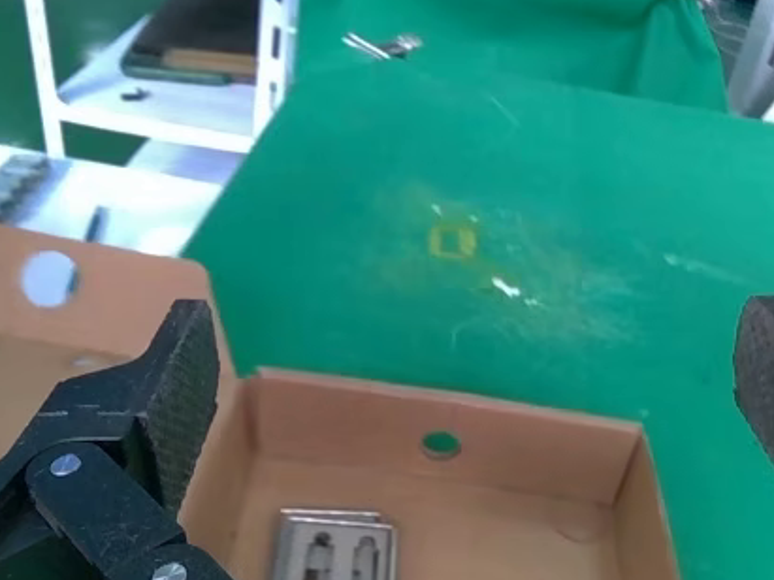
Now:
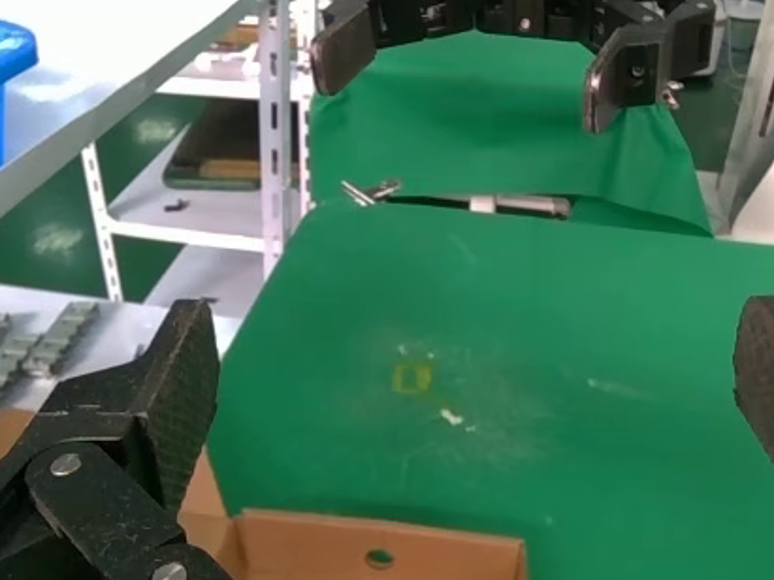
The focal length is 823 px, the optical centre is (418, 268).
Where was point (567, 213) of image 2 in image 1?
hidden
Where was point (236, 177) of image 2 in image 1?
[204, 70]
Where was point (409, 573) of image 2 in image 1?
[482, 464]
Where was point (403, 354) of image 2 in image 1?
[440, 215]
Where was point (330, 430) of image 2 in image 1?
[356, 293]
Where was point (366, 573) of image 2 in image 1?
[422, 463]
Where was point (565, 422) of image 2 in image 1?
[647, 301]
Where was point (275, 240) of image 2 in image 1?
[268, 97]
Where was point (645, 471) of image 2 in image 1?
hidden
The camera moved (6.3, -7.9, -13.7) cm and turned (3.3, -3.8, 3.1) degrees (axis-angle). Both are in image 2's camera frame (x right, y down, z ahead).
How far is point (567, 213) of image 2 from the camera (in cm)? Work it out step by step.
Same point in image 1: hidden, so can't triangulate
Depth by eye ~ 124.4 cm
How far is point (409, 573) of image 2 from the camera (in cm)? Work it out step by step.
Same point in image 1: (482, 464)
Lens distortion: small
Corrected for the turn = (482, 464) rotated by (-3.3, 3.8, -3.1) degrees = (551, 511)
Parallax in x = 551 - 409 = 142 px
Pixels from centre = 551 - 418 = 133 px
Depth = (focal length * move right - pixels from centre * move ahead) / parallax = (823 * 6.3 - 133 * (-13.7)) / 142 = (5184.9 - (-1822.1)) / 142 = 7007 / 142 = 49.3 cm
